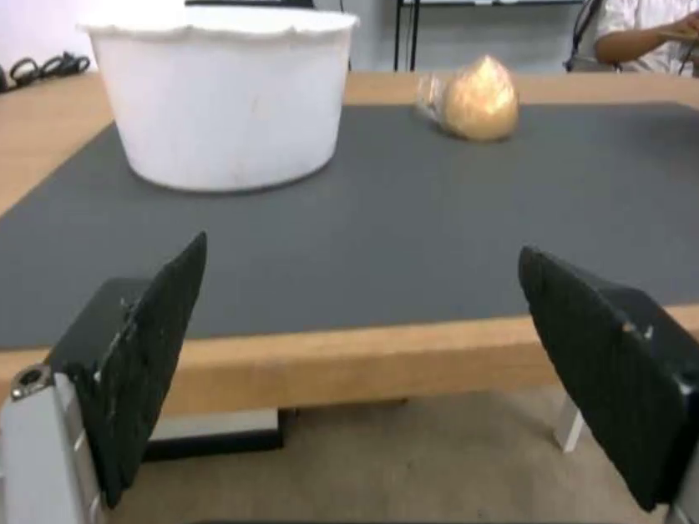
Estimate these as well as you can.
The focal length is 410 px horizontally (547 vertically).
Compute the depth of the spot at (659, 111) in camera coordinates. 0.570 m from the camera.
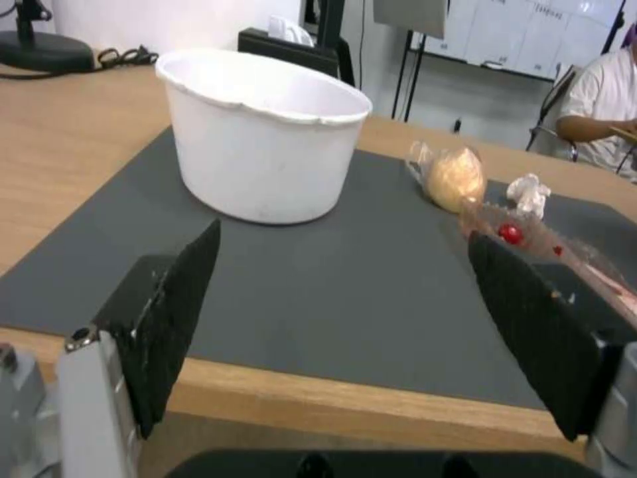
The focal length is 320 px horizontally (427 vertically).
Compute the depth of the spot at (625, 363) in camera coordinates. 0.072 m from the camera.
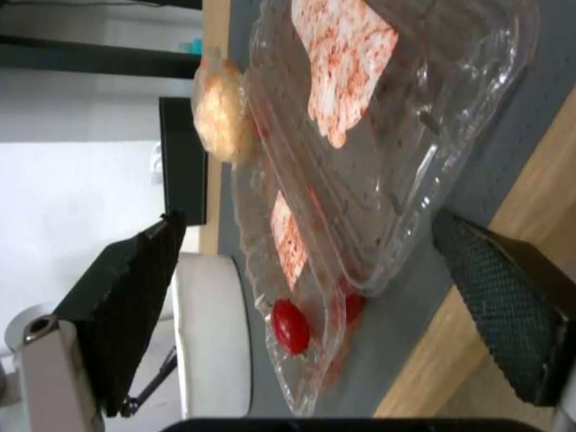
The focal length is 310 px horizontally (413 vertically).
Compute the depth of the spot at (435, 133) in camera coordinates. 0.128 m from the camera.
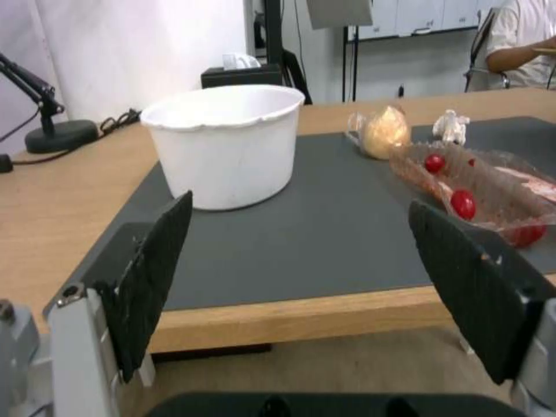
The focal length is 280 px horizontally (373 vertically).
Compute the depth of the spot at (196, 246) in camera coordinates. 0.312 m from the camera.
